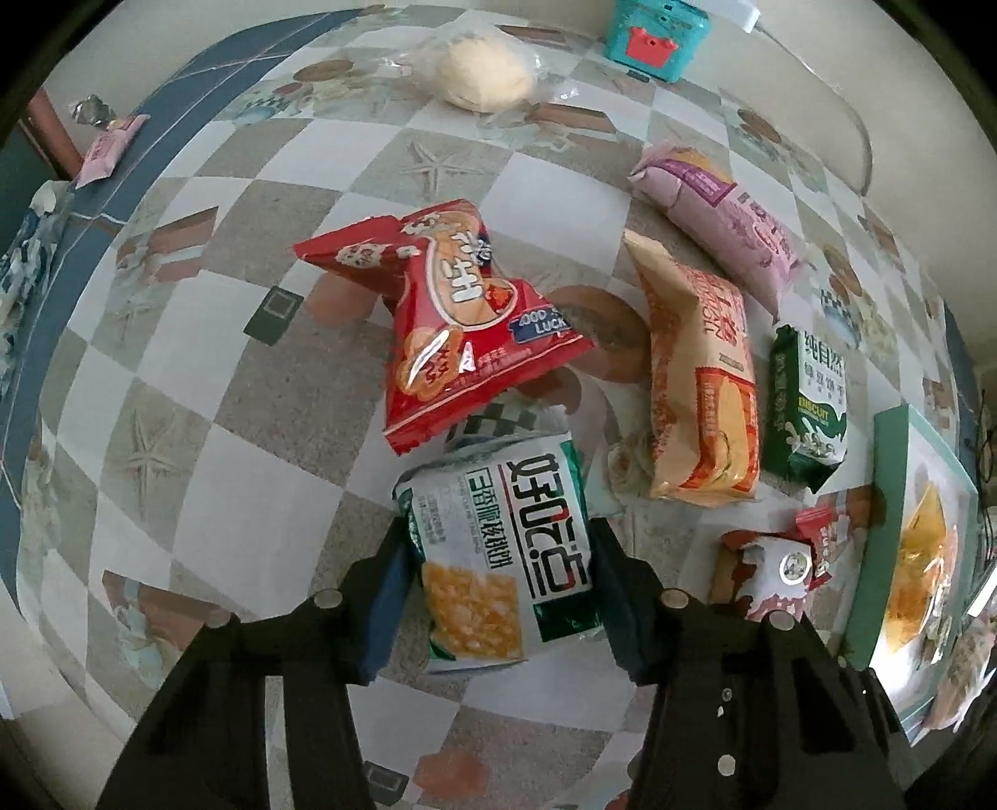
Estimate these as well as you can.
[request] Does the white-green corn snack bag at pixel (x=499, y=549) stretch wider than 7 cm? Reply YES or NO.
[reply] NO
[request] I need to know which is nearer the camera, the tablecloth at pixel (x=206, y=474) or the red chip bag at pixel (x=462, y=324).
[reply] The red chip bag
[request] How far into the scene is the white-green corn snack bag at pixel (x=499, y=549), counting from the camera?
[reply] 10.3 cm
